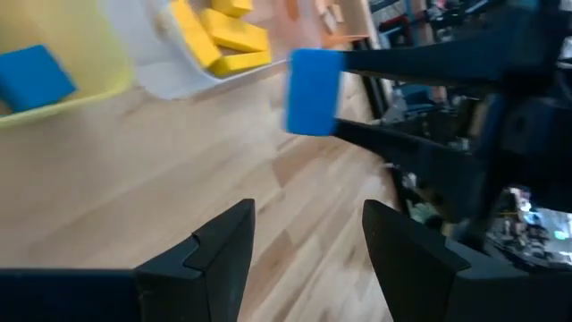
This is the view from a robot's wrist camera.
Prompt: Find the left/right offset of the yellow bin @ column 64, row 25 relative to the tips of the gripper.
Response: 0.15 metres to the left.

Prompt: Is the gripper going to be short of the yellow bin even after moving 0.18 metres in the direction it points?
Response: No.

Prompt: up or down in the cam view to aim at the yellow bin
Response: Up.

